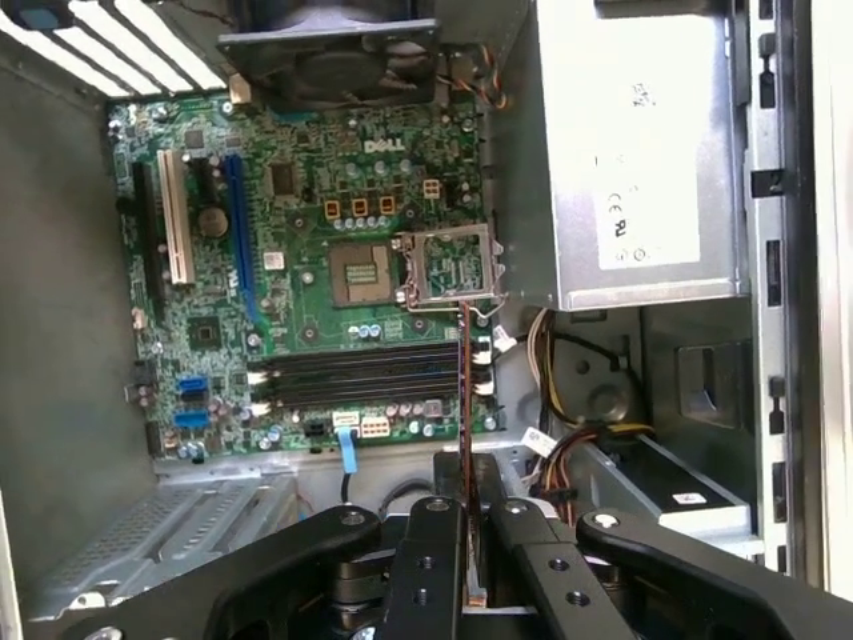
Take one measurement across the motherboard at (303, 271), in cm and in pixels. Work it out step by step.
Actual size ~ 24.7 cm
Opposite edges: (129, 282), (495, 260)
Apparent size = sqrt((495 - 129)**2 + (282 - 260)**2) = 367 px
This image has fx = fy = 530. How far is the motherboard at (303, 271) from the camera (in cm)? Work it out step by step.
Depth = focal length * actual size / apparent size = 530 * 24.7 / 367 = 35.7 cm
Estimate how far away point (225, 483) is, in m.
0.367
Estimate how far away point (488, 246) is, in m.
0.333
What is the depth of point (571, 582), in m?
0.085
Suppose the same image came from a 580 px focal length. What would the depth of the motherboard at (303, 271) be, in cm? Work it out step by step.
Depth = focal length * actual size / apparent size = 580 * 24.7 / 367 = 39.0 cm
